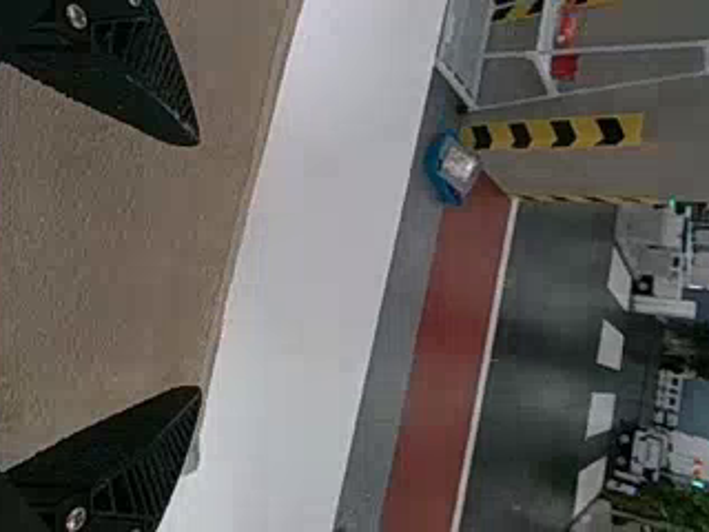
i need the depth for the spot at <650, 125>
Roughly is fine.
6 feet
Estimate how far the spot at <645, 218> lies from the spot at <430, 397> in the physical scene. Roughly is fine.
18 feet
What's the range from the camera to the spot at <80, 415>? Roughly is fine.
1 foot
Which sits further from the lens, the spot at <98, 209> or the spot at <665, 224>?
the spot at <665, 224>
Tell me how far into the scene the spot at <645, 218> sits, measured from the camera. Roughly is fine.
20 feet
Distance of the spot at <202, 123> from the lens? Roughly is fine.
1 foot
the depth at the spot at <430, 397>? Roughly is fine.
8 feet
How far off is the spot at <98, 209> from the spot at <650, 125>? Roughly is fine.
7 feet
